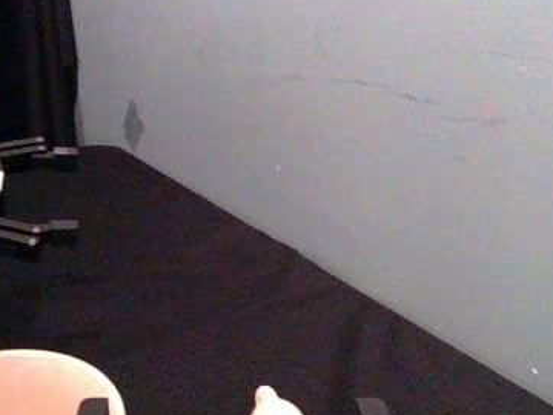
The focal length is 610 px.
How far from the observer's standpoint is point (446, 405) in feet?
1.356

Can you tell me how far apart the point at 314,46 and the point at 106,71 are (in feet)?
1.533

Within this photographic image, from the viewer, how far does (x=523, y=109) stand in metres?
0.406

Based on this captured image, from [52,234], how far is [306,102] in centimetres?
27.9

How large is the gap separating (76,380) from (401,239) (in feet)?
0.966

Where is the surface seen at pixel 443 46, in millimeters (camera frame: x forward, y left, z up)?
(442, -115, 112)

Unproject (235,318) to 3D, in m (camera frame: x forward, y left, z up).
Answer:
(0.495, 0.034, -0.092)

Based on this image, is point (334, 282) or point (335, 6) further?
point (334, 282)

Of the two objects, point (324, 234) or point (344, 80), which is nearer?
point (344, 80)

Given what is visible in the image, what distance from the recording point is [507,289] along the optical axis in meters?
0.443

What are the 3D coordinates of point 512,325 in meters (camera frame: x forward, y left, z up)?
(0.446, -0.165, -0.083)

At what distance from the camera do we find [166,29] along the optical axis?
0.735 metres

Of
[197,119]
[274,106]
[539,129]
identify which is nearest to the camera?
[539,129]

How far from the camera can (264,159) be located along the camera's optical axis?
2.087 ft

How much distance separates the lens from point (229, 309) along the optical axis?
19.96 inches

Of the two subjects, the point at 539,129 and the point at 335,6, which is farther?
the point at 335,6

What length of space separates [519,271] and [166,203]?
1.359 feet

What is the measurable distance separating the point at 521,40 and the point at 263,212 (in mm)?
329

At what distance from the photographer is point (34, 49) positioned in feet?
3.106

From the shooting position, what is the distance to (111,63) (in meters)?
0.881

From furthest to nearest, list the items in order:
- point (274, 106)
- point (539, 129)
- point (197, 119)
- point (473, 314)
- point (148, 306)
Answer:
point (197, 119) → point (274, 106) → point (148, 306) → point (473, 314) → point (539, 129)

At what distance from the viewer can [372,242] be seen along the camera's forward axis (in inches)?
21.22

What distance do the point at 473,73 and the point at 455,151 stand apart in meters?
0.057
